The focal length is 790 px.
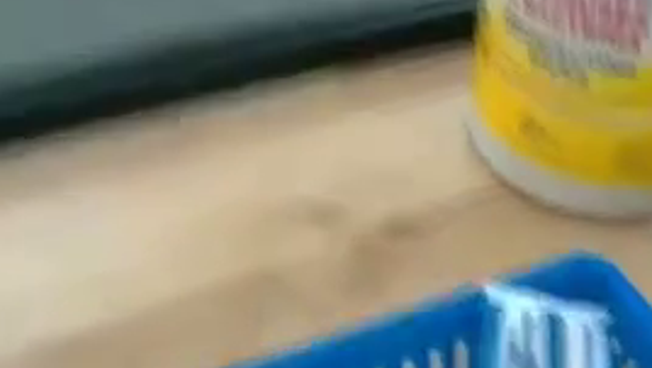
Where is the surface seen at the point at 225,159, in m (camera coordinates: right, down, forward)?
(-0.038, -0.009, 0.333)

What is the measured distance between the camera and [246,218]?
0.305 meters

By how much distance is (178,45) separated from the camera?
0.372m

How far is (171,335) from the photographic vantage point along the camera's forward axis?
264 mm

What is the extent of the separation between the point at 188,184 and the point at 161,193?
10mm

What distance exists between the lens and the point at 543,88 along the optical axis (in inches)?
10.61

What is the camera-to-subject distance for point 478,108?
1.022 ft

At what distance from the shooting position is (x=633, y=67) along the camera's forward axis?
0.812ft

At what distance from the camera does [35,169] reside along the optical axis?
33.1cm

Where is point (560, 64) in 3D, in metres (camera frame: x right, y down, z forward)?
(0.078, -0.040, 0.259)

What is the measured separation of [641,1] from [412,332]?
0.411ft

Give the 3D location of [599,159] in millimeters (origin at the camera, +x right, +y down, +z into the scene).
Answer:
(98, -10, 273)

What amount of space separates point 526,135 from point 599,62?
1.73 inches

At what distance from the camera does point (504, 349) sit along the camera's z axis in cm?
18.5

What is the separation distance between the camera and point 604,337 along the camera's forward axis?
0.186 meters
